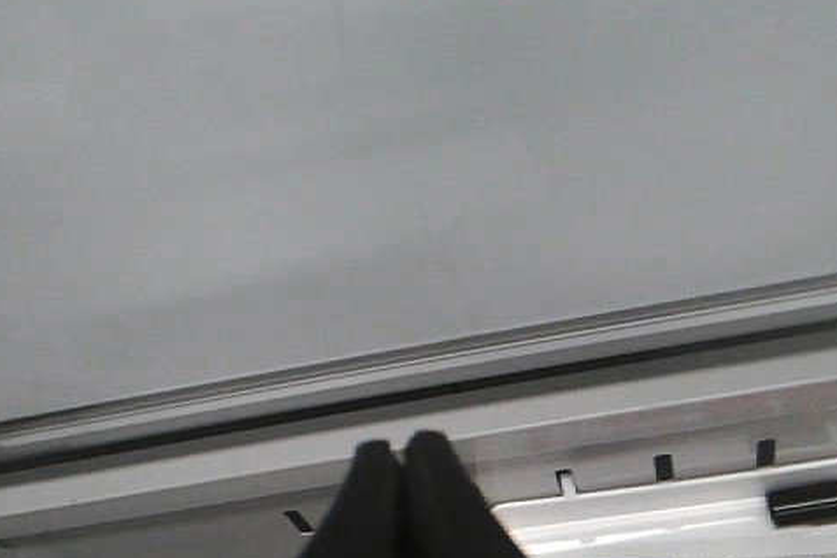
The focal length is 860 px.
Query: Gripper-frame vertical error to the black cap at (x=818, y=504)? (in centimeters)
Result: Go 14.1 cm down.
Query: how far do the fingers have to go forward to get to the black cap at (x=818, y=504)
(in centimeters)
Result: 19.3 cm along the approach axis.
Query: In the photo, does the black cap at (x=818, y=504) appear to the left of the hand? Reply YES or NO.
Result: NO
